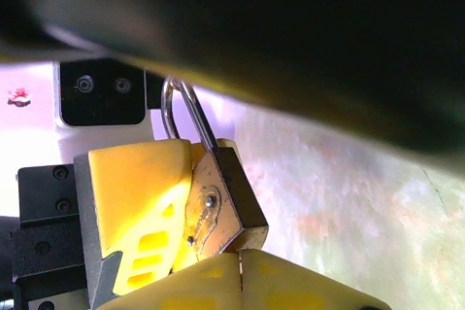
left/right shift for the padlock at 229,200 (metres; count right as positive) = -0.003
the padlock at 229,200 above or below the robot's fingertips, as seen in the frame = above
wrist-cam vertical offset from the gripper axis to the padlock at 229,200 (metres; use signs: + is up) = 0.014
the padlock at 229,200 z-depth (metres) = 0.094
